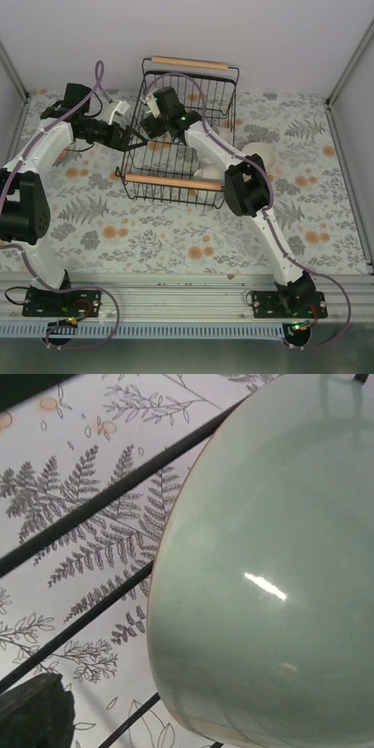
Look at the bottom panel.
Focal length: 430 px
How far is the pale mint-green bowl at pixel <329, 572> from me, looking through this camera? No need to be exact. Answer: ~85 mm
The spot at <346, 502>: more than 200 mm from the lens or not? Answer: no
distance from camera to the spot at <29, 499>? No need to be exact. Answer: ~218 mm
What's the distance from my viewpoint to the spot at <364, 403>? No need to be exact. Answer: ~100 mm
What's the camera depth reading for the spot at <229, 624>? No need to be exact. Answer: ~88 mm
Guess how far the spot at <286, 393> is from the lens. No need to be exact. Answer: ~98 mm
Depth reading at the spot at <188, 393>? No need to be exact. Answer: ~247 mm
